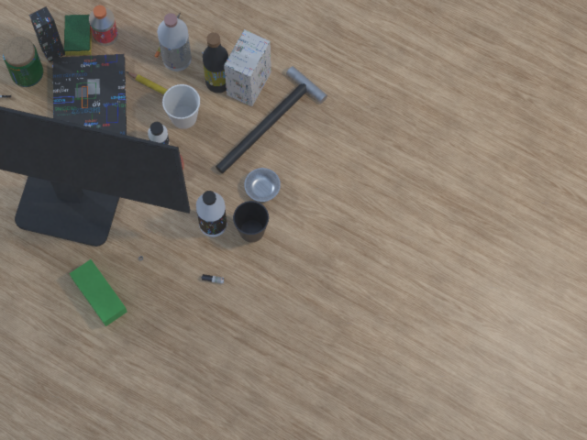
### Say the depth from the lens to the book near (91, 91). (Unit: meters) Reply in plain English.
In this image, the depth of the book near (91, 91) is roughly 3.57 m.

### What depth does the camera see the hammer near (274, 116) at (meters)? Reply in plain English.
The hammer near (274, 116) appears at a camera distance of 3.55 m.

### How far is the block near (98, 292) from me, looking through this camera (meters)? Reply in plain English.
As far as I can tell, the block near (98, 292) is 3.39 m from the camera.

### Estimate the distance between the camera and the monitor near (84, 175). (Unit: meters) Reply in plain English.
The estimated depth of the monitor near (84, 175) from the camera is 3.26 m.

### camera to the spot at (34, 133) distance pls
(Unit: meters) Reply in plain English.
Looking through the camera, the spot at (34, 133) is about 3.09 m away.

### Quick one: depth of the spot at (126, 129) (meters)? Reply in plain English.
The camera is separated from the spot at (126, 129) by 3.56 m.

